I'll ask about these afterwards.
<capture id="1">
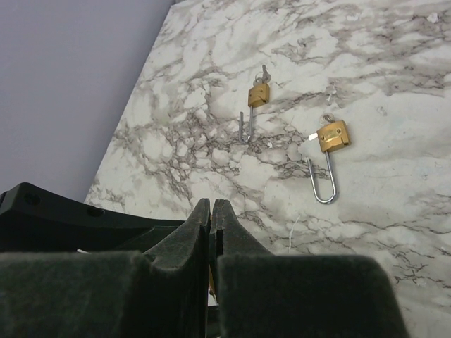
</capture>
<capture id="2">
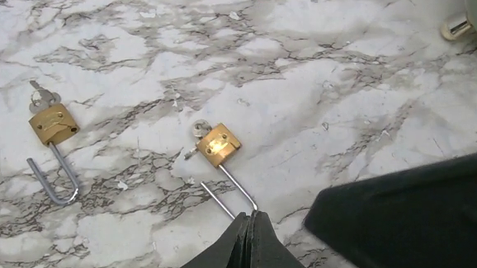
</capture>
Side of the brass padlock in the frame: left.
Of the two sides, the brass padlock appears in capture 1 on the right.
